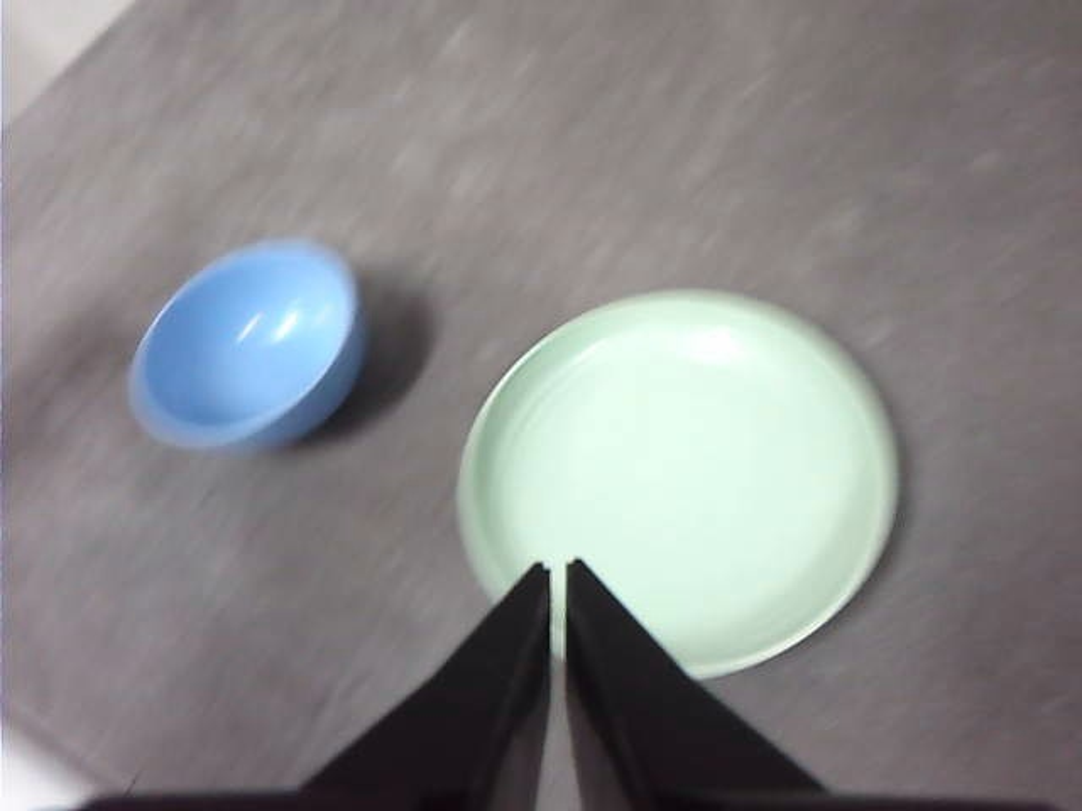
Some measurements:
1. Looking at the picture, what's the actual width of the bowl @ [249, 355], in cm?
13.3 centimetres.
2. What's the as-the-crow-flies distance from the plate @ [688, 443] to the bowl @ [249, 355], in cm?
28.0 centimetres.
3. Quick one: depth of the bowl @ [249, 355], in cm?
47.9 centimetres.
